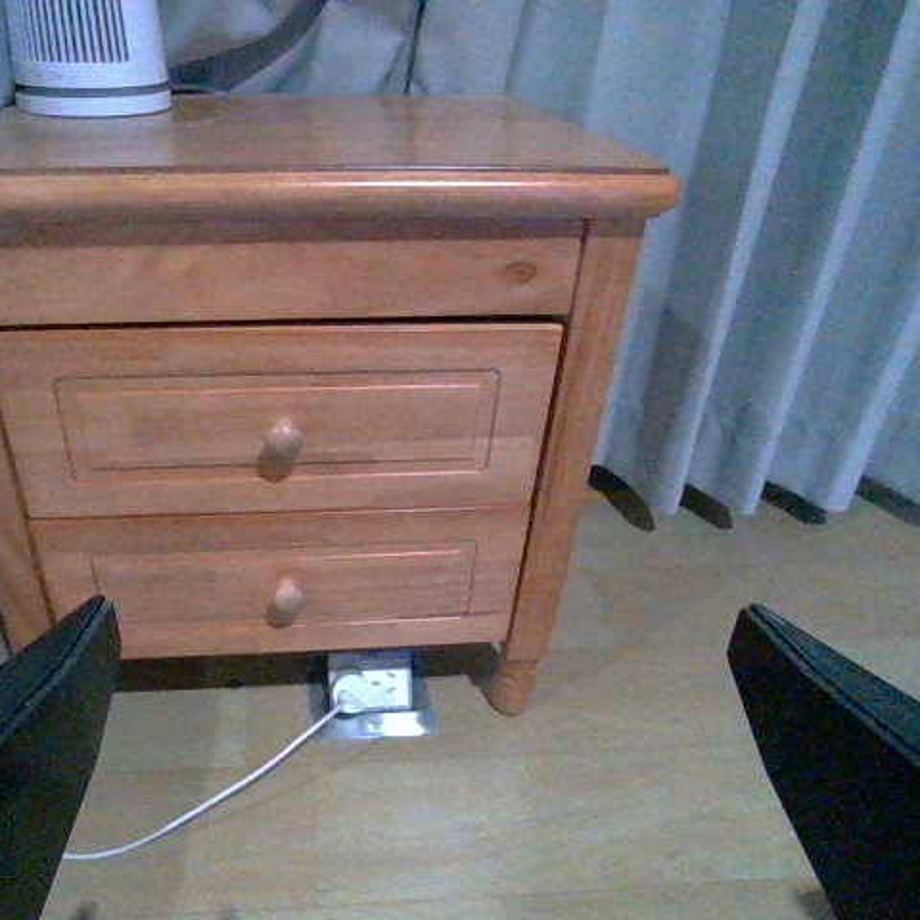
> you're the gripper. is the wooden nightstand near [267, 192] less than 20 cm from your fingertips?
No
